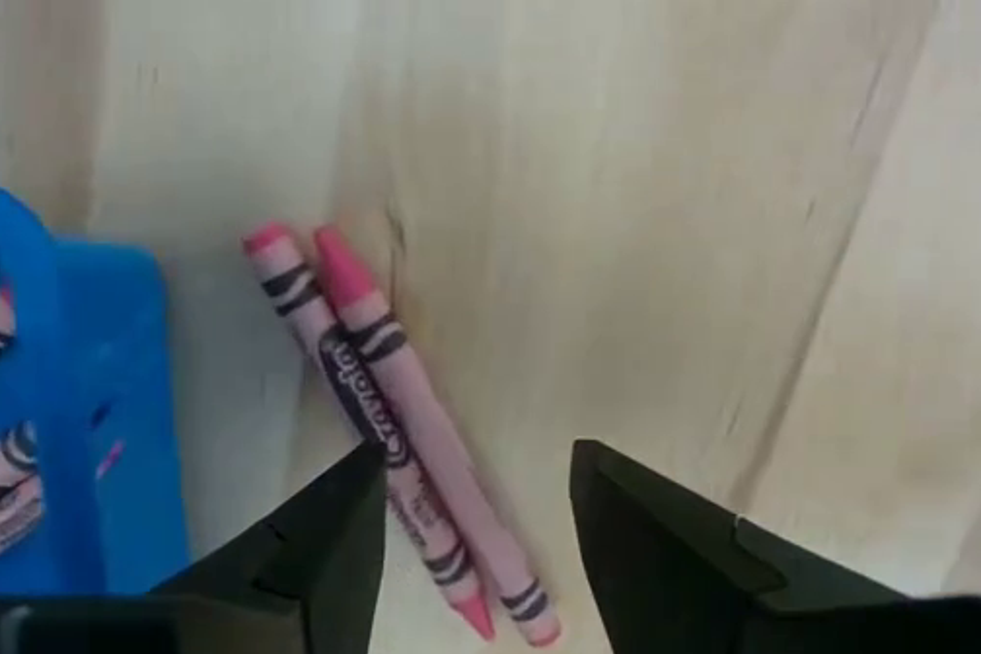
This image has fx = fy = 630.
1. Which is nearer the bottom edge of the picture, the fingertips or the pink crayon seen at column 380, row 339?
the fingertips
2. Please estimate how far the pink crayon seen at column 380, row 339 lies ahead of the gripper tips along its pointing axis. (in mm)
around 9 mm
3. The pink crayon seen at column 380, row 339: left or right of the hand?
left
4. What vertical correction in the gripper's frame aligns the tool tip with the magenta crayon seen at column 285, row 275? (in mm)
up 30 mm
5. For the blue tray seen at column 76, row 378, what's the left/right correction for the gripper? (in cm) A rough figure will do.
left 5 cm
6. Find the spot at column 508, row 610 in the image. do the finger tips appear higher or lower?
higher
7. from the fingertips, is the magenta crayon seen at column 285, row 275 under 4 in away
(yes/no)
yes
